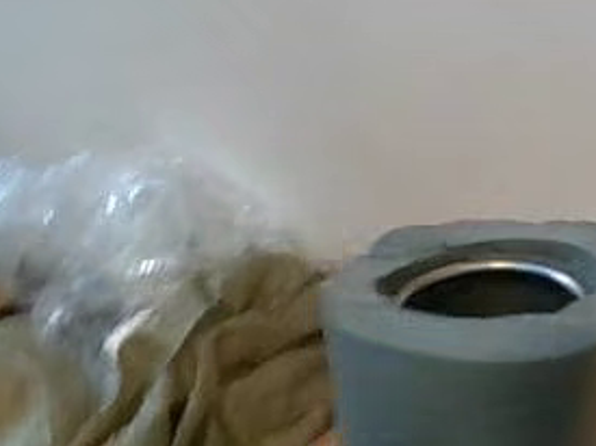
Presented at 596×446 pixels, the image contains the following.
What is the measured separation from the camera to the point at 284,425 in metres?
0.86

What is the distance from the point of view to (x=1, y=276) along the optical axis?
44.99 inches

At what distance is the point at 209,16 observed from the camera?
89.1 cm

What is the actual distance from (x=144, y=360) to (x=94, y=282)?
7.51 inches

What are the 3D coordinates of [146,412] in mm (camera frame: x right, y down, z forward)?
(-134, 170, 801)

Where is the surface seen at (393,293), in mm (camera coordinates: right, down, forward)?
(7, 5, 69)

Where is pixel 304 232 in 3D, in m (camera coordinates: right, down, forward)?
(0.009, 0.011, 0.976)

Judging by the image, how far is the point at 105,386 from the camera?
86.2 centimetres

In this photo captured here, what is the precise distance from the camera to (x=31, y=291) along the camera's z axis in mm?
1083

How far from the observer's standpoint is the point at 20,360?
0.92m

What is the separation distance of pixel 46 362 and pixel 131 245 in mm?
146

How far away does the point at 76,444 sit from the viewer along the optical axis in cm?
81.6

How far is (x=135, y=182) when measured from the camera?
3.262 ft

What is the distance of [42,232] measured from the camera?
1.14m

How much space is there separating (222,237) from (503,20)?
40.8cm
